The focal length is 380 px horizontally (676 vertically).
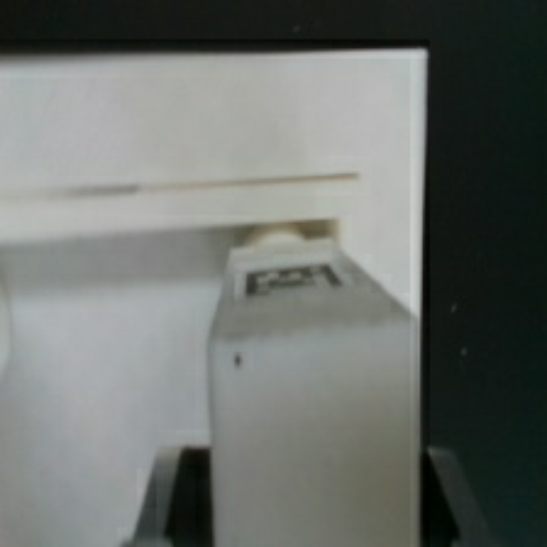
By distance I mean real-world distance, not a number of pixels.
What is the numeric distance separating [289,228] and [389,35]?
6.0cm

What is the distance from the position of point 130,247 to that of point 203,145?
0.152 feet

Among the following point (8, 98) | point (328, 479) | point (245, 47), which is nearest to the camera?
point (328, 479)

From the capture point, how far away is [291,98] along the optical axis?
118mm

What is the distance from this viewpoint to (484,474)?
0.558 ft

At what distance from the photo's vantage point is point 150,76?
0.376ft

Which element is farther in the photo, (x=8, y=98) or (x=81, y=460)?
(x=81, y=460)

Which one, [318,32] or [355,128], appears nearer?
[355,128]

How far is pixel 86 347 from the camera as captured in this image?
0.149m

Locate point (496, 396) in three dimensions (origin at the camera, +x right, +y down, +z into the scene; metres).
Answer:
(0.094, 0.031, 0.166)

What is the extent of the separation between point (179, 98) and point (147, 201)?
2.0 centimetres

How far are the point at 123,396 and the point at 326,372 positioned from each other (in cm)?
11.4

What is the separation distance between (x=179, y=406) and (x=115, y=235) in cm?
4.5

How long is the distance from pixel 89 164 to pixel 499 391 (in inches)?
6.55

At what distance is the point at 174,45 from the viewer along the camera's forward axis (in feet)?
0.461

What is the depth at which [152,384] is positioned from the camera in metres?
0.153

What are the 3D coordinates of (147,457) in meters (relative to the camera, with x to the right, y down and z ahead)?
(-0.052, 0.043, 0.156)

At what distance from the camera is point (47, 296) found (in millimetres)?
145

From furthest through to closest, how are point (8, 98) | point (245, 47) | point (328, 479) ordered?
1. point (245, 47)
2. point (8, 98)
3. point (328, 479)

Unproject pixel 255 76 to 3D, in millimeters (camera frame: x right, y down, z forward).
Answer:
(-7, -33, 117)

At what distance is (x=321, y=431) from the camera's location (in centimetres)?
6.4

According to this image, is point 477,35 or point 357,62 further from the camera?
point 477,35

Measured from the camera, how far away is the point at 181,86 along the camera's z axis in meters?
0.116
